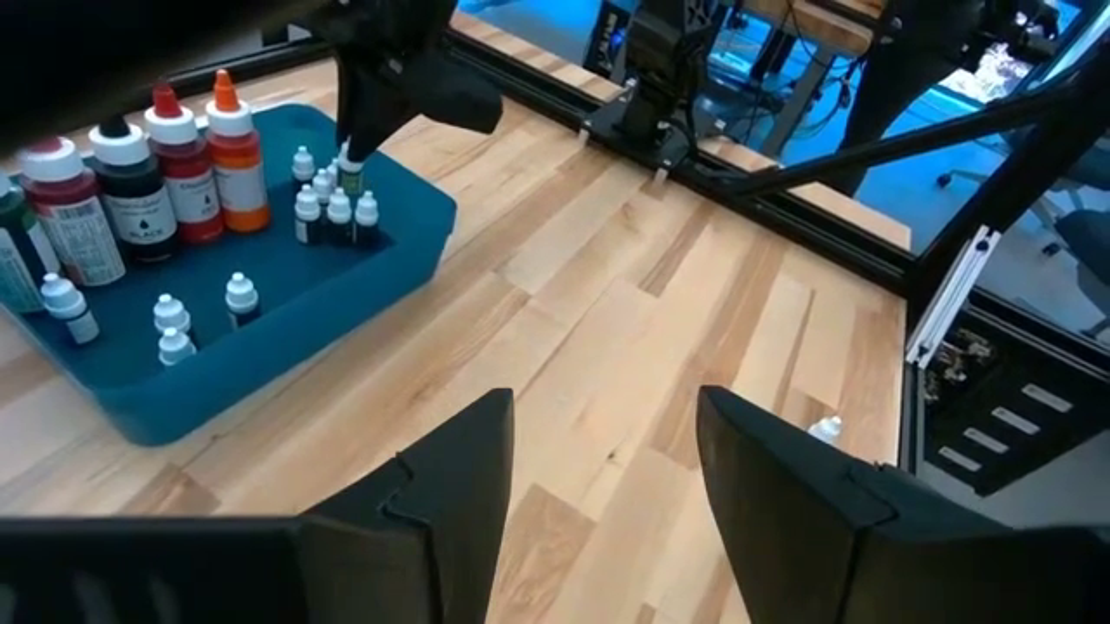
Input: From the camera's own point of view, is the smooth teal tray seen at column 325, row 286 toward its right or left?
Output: left
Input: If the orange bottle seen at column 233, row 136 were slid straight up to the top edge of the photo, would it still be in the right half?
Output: no
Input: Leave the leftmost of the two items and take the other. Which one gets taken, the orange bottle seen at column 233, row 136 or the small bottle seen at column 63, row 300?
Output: the orange bottle
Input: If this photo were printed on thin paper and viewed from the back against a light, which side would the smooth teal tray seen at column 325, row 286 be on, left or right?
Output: right
